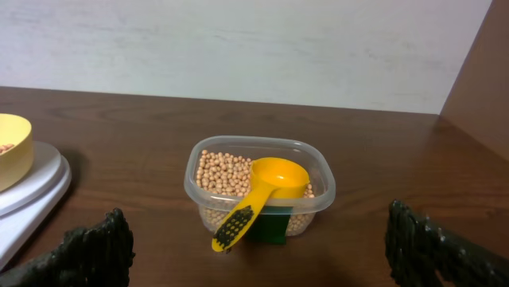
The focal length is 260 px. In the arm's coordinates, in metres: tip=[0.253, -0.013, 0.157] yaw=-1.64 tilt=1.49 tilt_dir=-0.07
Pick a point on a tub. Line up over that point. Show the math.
Tub: at (323, 187)
Where the gripper would land: below the picture
Gap right in the picture ≈ 0.085 m
Gap up in the picture ≈ 0.158 m
Picture right, in the arm's axes = (cos(yaw), sin(yaw)) = (cos(-1.64), sin(-1.64)) = (-0.069, -0.998)
Picture up, in the arm's axes = (-sin(yaw), cos(yaw)) = (0.998, -0.069)
Move = gap right * picture right + gap up * picture up = 0.085 * (-0.069, -0.998) + 0.158 * (0.998, -0.069) = (0.152, -0.096) m
Goal = tip + move = (0.253, -0.013) + (0.152, -0.096) = (0.405, -0.109) m
Distance to move = sqrt(0.152^2 + (-0.096)^2) = 0.180 m
Lined up before the move (within 0.02 m)? 0.180 >= 0.02, so no
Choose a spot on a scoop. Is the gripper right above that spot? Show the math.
Scoop: at (262, 191)
Where the gripper would land: below the picture
Gap right in the picture ≈ 0.016 m
Gap up in the picture ≈ 0.127 m
Picture right, in the arm's axes = (cos(yaw), sin(yaw)) = (cos(-1.64), sin(-1.64)) = (-0.069, -0.998)
Picture up, in the arm's axes = (-sin(yaw), cos(yaw)) = (0.998, -0.069)
Move = gap right * picture right + gap up * picture up = 0.016 * (-0.069, -0.998) + 0.127 * (0.998, -0.069) = (0.126, -0.025) m
Goal = tip + move = (0.253, -0.013) + (0.126, -0.025) = (0.379, -0.038) m
Distance to move = sqrt(0.126^2 + (-0.025)^2) = 0.128 m
Lined up (within 0.02 m)? 0.128 >= 0.02, so no
